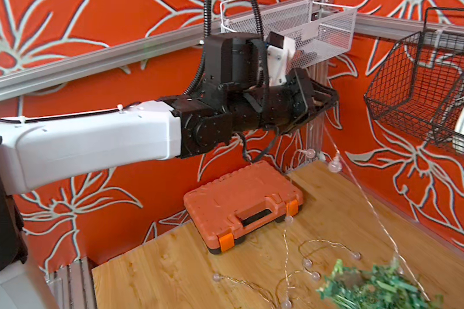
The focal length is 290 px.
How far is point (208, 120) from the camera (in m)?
0.36
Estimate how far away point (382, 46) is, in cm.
63.7
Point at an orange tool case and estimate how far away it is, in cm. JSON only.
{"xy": [253, 196], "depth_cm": 74.5}
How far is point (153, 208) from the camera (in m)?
0.77
